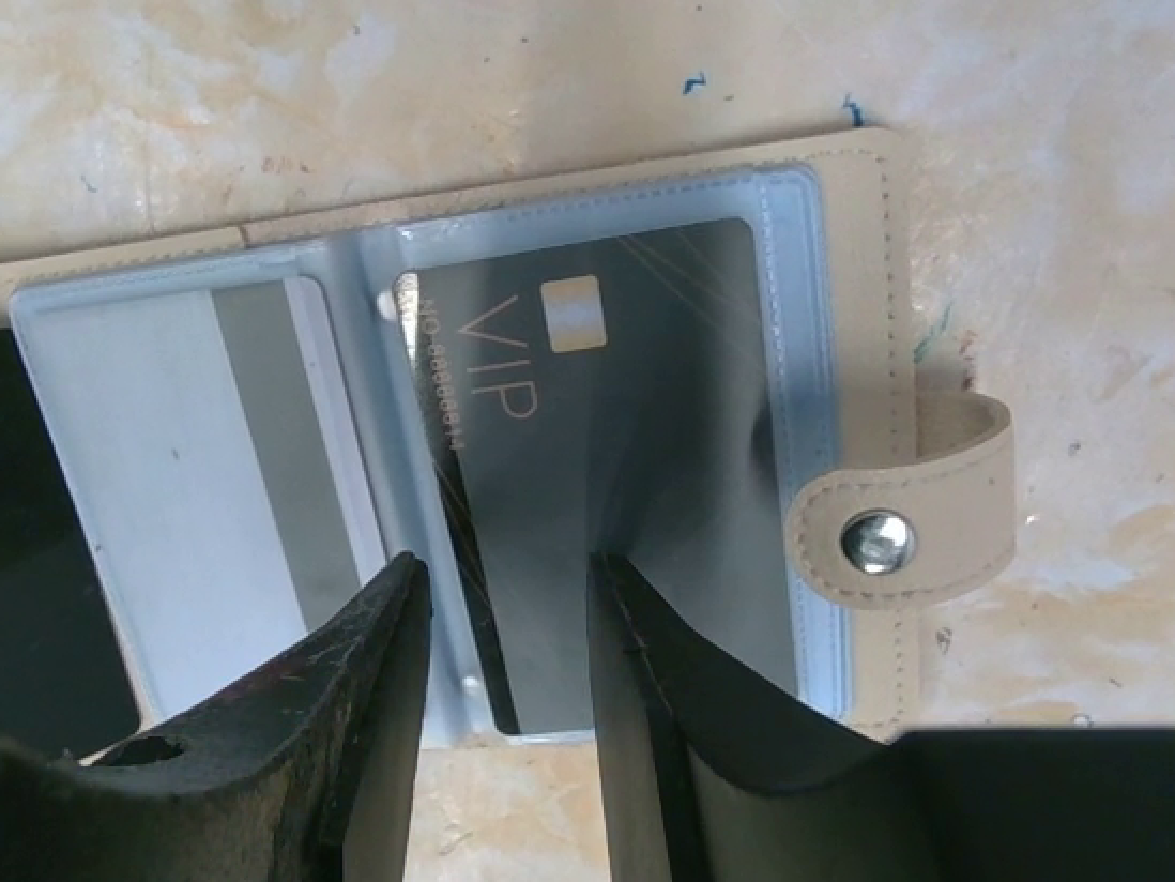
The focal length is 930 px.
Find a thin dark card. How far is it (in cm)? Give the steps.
Pixel: (589, 352)
Endpoints: (446, 509), (771, 454)
Size in the image = sqrt((771 - 446)^2 + (509 - 454)^2) = 330 px
Real size: about 5.4 cm
Depth = focal length * real size / size in the image = 930 * 5.4 / 330 = 15.2 cm
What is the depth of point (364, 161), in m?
0.147
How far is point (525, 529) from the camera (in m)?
0.156
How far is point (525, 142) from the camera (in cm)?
14.2
